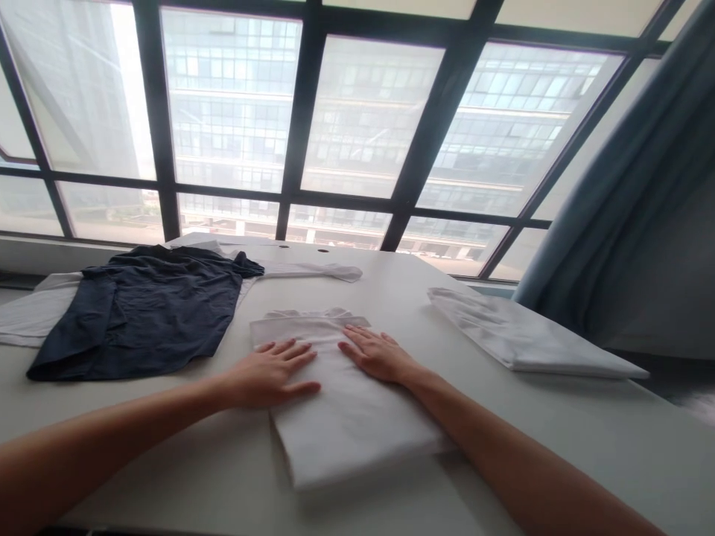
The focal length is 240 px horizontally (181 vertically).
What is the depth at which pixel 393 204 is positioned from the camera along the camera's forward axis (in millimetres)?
1760

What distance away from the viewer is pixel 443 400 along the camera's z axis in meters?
0.33

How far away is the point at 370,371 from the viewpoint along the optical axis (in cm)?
38.4

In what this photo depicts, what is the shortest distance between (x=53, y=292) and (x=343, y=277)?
776 millimetres

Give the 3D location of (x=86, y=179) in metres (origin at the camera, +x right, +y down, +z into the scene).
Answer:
(-1.772, -0.802, 1.173)

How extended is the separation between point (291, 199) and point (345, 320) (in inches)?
52.51

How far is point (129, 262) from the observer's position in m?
0.56

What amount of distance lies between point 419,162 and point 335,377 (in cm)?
175.8

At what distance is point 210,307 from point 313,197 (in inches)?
54.21

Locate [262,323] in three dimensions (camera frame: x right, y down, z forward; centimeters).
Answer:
(-18.2, 14.6, 43.2)

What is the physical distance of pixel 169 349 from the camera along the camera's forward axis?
1.048ft

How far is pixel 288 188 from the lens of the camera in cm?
152.3

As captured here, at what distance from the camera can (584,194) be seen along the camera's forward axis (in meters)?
2.03

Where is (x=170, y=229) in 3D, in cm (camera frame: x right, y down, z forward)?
(-136.3, -38.8, 147.2)

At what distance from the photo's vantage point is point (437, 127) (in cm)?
159.8

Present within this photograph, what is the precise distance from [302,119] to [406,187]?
0.84 metres

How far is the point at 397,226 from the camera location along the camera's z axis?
1834 mm

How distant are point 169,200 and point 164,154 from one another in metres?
0.36
